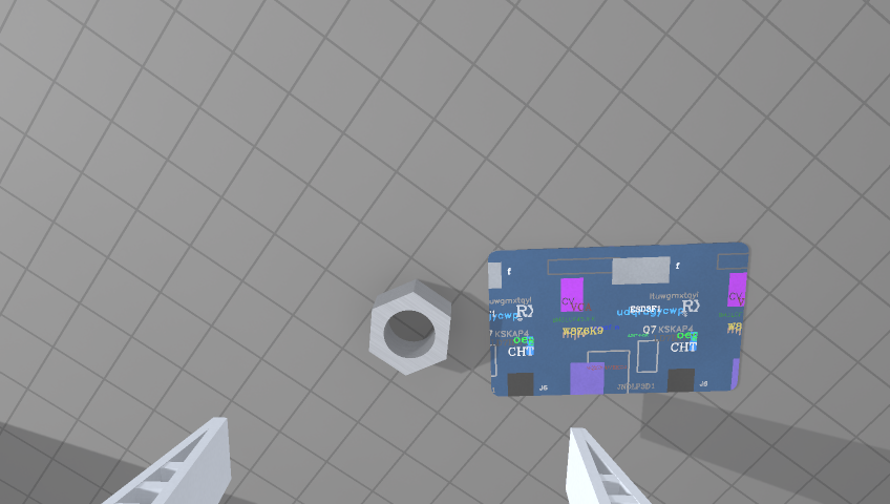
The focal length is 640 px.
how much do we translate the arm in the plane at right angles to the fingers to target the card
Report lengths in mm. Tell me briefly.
Approximately 68 millimeters right and 3 millimeters up.
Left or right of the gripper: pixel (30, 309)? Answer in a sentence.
That's left.
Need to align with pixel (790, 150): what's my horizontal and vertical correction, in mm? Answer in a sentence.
Move 119 millimeters right and 60 millimeters up to align with pixel (790, 150).
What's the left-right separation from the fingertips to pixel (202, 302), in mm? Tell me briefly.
Roughly 75 millimeters left.
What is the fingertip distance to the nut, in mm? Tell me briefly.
74 millimeters in a straight line.
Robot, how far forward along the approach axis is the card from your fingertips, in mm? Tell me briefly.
79 millimeters.
